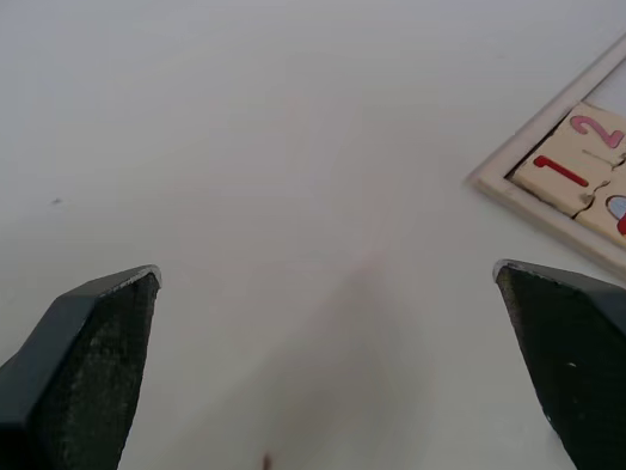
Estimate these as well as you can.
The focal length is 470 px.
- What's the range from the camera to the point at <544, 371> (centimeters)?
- 8.5 centimeters
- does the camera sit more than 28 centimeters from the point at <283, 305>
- No
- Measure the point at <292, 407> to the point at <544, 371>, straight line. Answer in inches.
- 2.5 inches
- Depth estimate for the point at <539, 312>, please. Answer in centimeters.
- 8.8 centimeters
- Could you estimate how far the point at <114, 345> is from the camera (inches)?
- 3.0 inches
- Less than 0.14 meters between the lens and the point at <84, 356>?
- Yes
